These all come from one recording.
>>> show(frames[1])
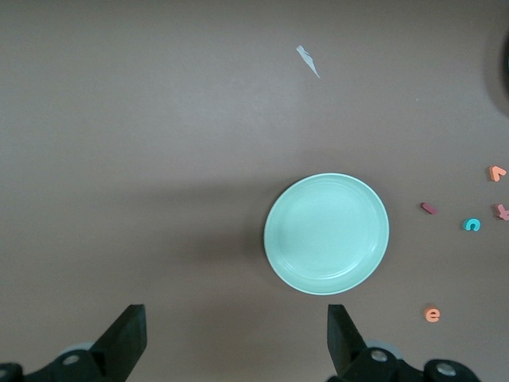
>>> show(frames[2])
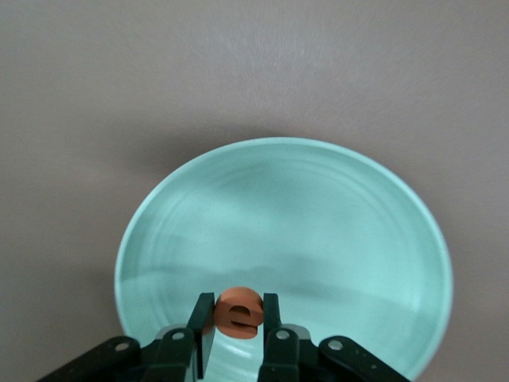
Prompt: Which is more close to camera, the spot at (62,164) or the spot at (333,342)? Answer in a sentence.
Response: The closer one is the spot at (333,342).

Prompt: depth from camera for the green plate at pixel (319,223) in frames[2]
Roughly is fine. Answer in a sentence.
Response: I'd estimate 190 millimeters.

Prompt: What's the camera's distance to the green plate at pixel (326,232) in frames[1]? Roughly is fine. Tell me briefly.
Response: Close to 497 millimeters.

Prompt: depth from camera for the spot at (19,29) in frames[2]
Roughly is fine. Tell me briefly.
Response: Around 175 millimeters.

